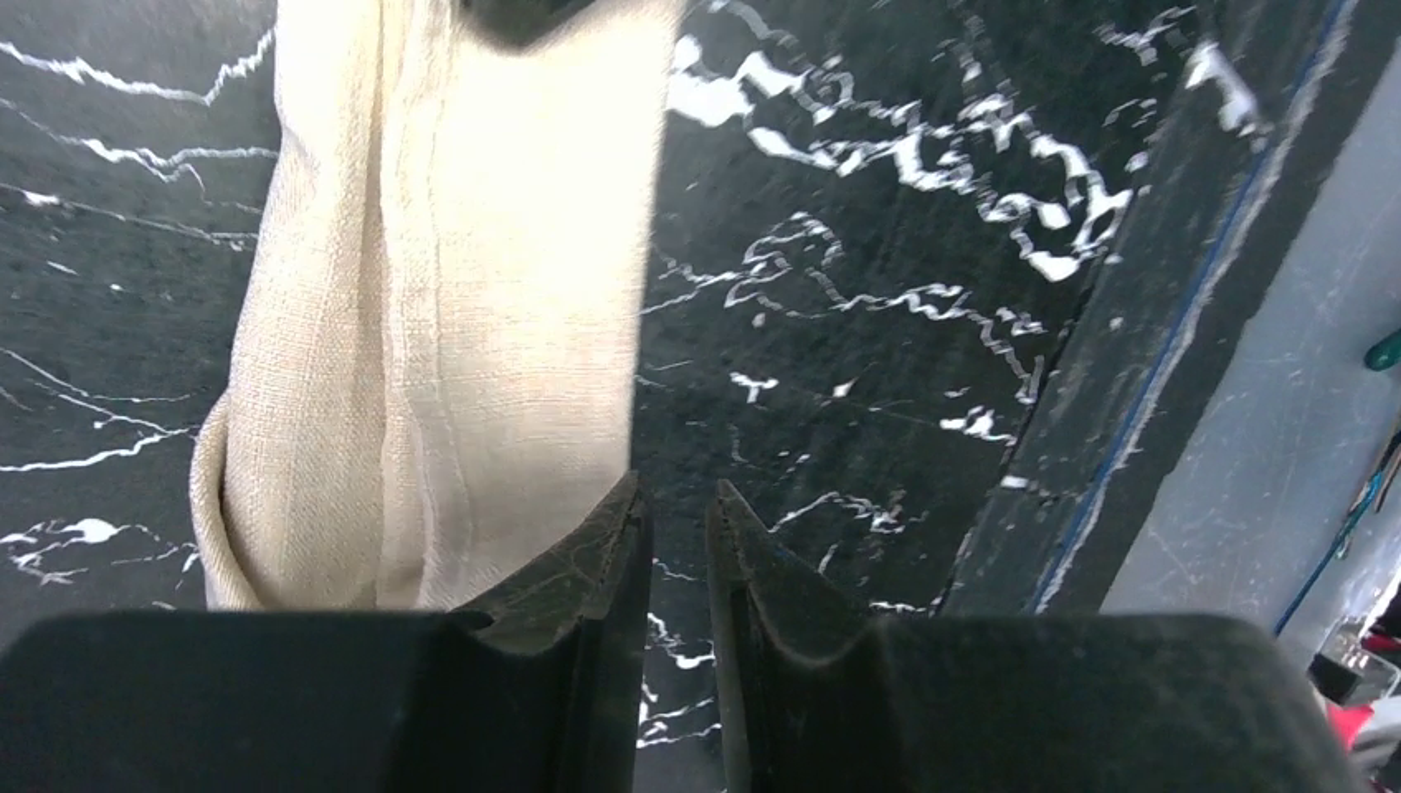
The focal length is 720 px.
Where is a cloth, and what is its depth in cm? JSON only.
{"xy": [410, 450], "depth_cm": 16.5}
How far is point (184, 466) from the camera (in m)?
0.15
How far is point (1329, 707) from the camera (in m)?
0.58
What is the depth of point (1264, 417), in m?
0.38
